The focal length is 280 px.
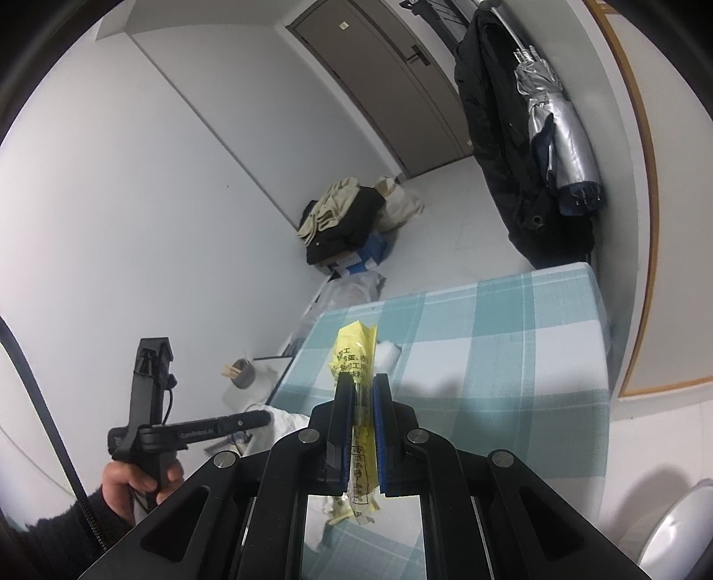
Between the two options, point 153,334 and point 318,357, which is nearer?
point 318,357

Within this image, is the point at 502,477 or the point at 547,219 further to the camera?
the point at 547,219

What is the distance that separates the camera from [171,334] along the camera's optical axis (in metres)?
0.894

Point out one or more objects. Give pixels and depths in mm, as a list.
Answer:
- teal-and-white checked tabletop [513,357]: 222 mm

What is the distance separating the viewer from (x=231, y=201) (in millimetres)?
1138

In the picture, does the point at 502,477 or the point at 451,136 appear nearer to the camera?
the point at 502,477

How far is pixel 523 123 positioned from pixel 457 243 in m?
0.962

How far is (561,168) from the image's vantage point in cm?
21.9

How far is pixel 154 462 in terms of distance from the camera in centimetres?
15.3

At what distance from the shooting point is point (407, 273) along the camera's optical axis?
1245 millimetres

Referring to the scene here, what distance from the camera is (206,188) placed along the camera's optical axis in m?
1.039

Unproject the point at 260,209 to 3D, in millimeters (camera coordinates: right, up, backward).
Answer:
(-521, 508, -1259)

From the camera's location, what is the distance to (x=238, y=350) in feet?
3.620

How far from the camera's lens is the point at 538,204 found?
30.5cm

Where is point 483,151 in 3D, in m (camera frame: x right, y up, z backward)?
(0.174, 0.227, -0.320)

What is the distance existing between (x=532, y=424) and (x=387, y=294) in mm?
1053

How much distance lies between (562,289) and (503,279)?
0.077m

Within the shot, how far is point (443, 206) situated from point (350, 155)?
0.903m
